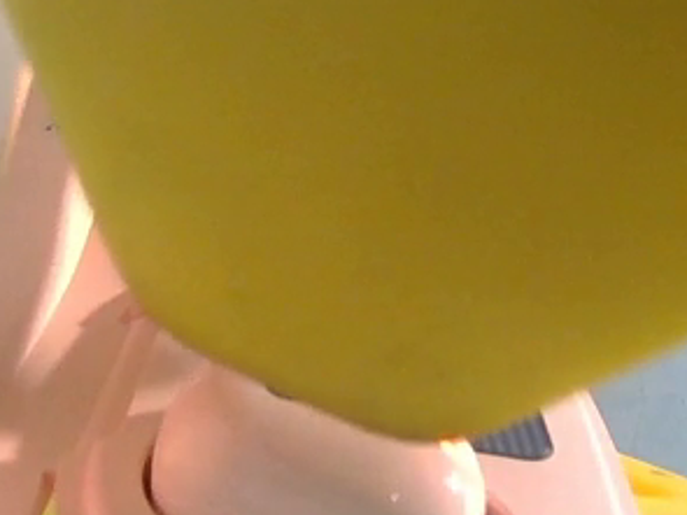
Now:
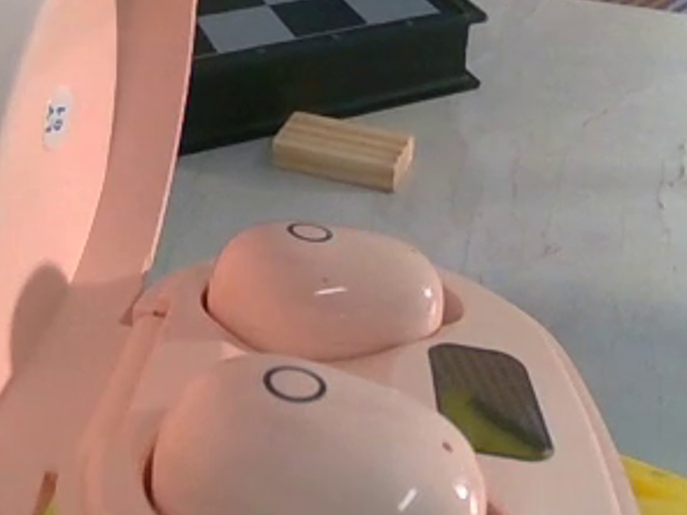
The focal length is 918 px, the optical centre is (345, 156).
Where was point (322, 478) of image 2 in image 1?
moved
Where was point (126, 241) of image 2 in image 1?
moved
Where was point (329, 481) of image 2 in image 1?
moved
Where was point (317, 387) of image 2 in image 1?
moved
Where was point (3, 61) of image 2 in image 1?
moved
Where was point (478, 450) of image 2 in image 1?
on the gripper
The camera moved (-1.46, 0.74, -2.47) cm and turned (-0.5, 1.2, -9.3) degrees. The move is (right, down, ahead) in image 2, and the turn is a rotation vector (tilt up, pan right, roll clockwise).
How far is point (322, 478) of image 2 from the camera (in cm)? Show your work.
Same point in image 1: it moved, so can't triangulate
Estimated depth ~ 5.3 cm
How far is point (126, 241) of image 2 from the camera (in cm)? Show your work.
Same point in image 1: it moved, so can't triangulate
Estimated depth ~ 9.3 cm
